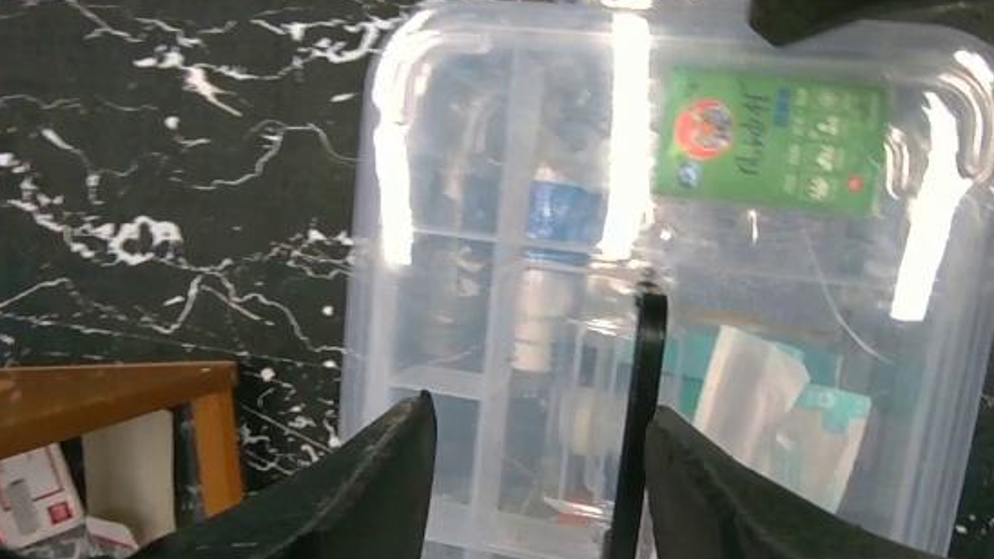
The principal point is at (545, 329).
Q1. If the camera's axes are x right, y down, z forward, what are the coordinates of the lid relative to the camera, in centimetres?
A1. [0.5, -4.6, 19.1]

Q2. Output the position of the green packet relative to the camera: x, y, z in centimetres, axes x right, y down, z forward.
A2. [5.2, -4.8, 18.0]

